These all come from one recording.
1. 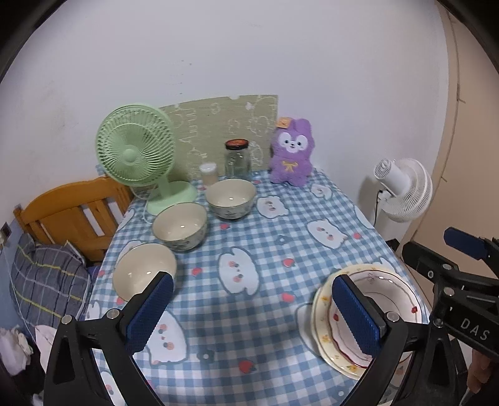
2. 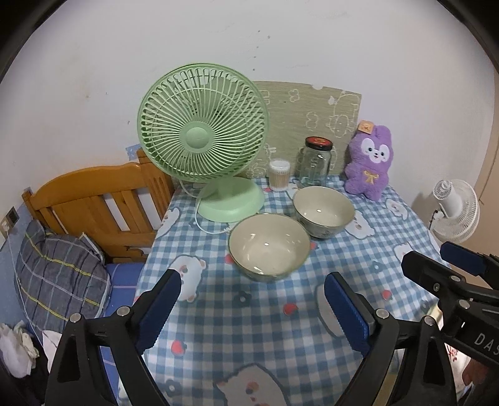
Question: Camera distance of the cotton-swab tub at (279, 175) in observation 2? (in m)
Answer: ~0.473 meters

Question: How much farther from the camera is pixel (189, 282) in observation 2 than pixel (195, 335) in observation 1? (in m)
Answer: 0.047 meters

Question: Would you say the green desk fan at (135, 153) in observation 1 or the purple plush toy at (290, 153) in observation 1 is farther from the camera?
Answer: the purple plush toy

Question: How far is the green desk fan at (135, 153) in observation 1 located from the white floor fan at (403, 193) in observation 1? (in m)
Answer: ~0.900 meters

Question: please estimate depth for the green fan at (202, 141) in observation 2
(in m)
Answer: ~0.257 meters

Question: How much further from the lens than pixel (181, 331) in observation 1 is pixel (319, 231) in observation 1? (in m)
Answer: ~0.171 meters

